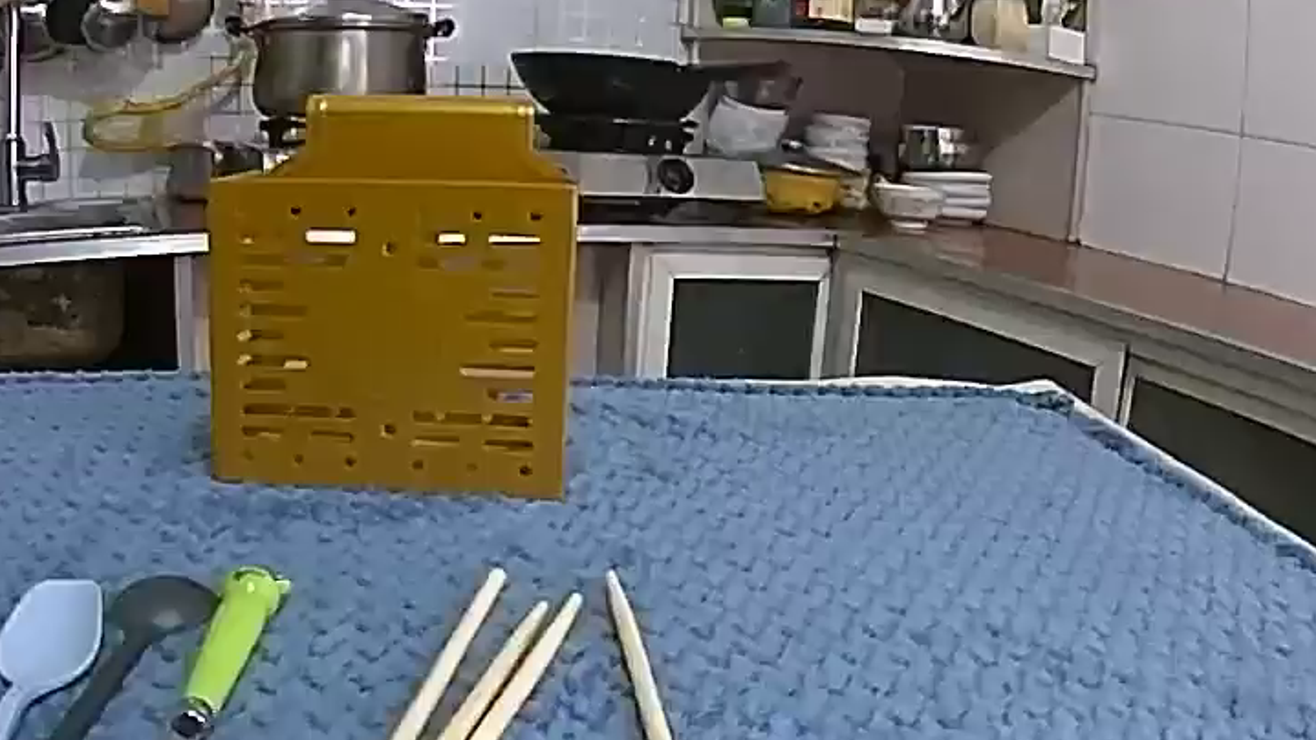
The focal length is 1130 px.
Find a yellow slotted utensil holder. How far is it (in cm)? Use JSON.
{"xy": [392, 332], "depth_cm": 45.2}
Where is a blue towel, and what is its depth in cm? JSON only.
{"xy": [1084, 680], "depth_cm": 33.3}
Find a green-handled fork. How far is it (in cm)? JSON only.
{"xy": [196, 735], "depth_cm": 28.7}
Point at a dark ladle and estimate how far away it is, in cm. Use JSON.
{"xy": [96, 698], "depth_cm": 30.0}
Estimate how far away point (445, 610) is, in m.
0.369
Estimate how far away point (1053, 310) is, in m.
1.183
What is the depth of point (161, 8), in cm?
154.9
